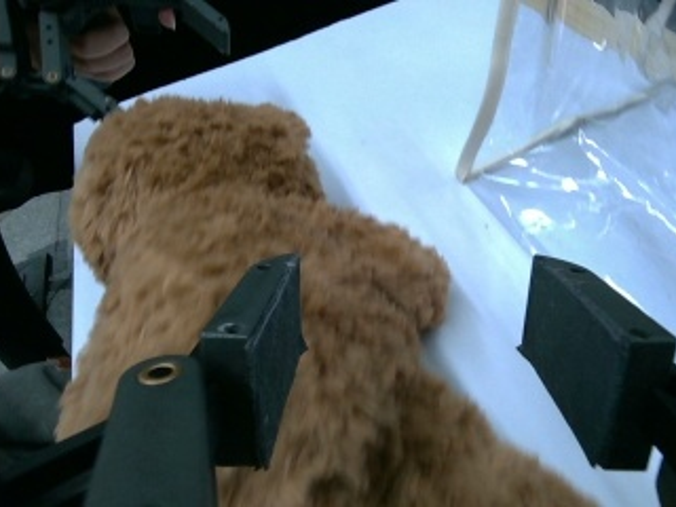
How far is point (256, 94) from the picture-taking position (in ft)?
1.618

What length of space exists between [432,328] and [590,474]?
0.107 meters

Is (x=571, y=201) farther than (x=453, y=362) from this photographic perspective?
Yes

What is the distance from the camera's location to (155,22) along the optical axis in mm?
342

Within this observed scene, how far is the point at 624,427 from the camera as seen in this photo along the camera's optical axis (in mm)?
68

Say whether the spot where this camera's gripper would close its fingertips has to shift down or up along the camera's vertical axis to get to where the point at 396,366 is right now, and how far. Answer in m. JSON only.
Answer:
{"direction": "down", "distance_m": 0.034}

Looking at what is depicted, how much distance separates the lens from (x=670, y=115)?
0.338 metres

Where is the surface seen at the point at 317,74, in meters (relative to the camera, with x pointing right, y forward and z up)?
(-0.021, 0.493, 0.191)

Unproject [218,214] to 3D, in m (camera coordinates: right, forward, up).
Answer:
(-0.048, 0.191, 0.016)

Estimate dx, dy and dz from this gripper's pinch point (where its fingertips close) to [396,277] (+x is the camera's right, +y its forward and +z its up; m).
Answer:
(0.012, 0.112, -0.005)

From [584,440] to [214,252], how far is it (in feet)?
0.436

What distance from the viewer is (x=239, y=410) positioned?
0.071 meters

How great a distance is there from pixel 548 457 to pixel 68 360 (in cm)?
44.7

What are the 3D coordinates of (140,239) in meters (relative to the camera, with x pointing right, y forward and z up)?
(-0.081, 0.194, 0.006)

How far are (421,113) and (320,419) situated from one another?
1.108 feet

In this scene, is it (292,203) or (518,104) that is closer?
(292,203)

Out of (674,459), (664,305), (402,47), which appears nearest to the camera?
(674,459)

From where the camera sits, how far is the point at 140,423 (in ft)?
0.188

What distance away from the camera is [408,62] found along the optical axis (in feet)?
1.547

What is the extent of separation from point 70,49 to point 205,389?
320 mm

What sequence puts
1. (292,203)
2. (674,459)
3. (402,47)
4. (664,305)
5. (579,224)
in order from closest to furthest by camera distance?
(674,459) → (292,203) → (664,305) → (579,224) → (402,47)

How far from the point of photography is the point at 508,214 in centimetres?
31.3

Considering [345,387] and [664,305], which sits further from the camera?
[664,305]

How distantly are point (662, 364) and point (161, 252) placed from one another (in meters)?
0.161

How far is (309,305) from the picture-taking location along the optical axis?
154 millimetres

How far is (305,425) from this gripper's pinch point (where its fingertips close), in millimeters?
55

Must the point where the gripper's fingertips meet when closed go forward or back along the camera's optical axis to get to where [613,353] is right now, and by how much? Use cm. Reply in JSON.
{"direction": "back", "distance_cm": 4.4}
